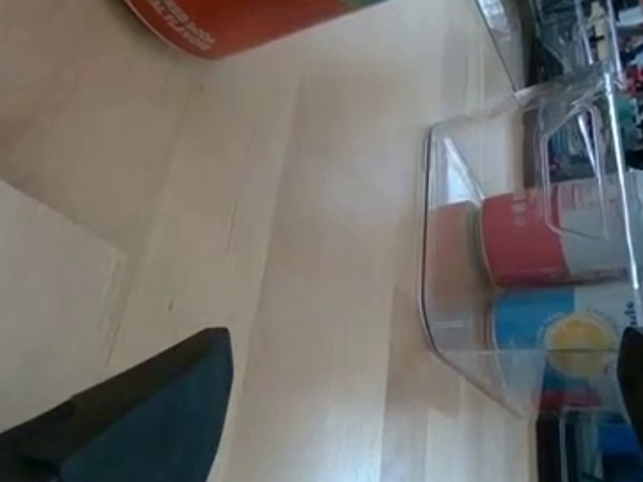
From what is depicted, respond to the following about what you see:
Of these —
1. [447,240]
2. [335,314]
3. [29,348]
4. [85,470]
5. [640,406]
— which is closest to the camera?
[85,470]

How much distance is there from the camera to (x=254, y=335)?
0.181 m

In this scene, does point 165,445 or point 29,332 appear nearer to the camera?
point 165,445

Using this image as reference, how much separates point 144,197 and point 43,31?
4.3 centimetres

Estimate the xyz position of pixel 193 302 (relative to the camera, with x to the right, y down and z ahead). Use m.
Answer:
(-0.035, 0.017, 0.162)

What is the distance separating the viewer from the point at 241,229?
18.4 centimetres

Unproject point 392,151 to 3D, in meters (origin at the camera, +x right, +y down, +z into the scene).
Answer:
(0.037, -0.046, 0.299)

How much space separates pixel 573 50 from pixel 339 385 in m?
0.585

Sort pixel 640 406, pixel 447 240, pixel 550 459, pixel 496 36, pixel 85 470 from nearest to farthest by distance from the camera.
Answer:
pixel 85 470 → pixel 640 406 → pixel 447 240 → pixel 550 459 → pixel 496 36

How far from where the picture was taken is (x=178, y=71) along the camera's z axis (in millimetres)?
173

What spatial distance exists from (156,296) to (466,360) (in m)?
0.217

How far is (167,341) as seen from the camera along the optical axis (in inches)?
5.95

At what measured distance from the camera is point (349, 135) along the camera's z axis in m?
0.260

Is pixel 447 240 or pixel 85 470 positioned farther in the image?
pixel 447 240

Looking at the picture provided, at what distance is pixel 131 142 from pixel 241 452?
9.1cm

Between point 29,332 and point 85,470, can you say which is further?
point 29,332

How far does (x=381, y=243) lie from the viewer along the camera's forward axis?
0.885ft

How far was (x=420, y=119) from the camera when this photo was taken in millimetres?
345

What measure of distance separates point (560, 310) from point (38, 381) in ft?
1.019

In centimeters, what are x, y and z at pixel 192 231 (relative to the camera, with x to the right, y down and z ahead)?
(-3.6, -0.3, 16.6)

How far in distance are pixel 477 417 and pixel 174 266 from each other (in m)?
0.248

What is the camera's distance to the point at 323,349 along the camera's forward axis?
8.32 inches

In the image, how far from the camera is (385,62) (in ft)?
1.016
